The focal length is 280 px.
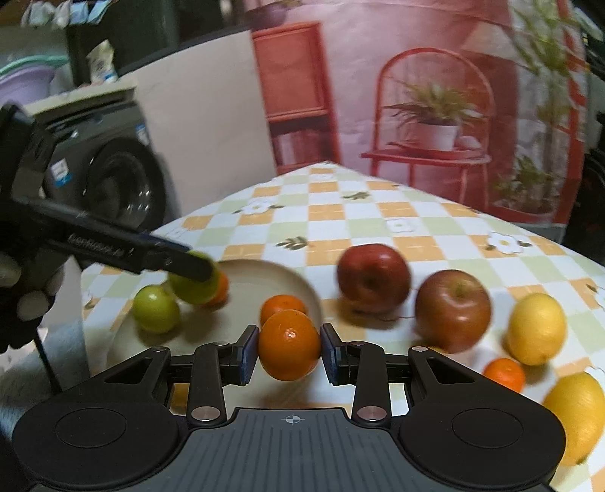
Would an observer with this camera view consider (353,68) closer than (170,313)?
No

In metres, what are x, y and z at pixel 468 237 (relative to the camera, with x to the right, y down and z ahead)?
(0.239, -0.037, 0.323)

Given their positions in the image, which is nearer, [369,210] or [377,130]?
[369,210]

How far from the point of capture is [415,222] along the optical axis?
0.37 m

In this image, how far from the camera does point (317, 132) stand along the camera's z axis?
786 millimetres

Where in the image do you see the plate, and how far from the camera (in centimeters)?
[265,271], 28.9 centimeters

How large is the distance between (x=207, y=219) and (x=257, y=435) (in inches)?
17.98

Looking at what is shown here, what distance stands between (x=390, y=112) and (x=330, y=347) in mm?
830

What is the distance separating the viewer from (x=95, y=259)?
13.3cm

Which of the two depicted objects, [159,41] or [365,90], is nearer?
[365,90]

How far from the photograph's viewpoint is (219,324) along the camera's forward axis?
258 mm

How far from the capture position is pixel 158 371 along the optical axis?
74mm

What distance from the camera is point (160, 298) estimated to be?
9.40 inches

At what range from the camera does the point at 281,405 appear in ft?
0.60

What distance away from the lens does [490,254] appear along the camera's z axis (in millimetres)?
287

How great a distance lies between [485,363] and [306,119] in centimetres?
78.7

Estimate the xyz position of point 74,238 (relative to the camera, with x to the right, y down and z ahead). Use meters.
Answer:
(-0.119, -0.015, 0.122)

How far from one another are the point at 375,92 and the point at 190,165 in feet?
2.91
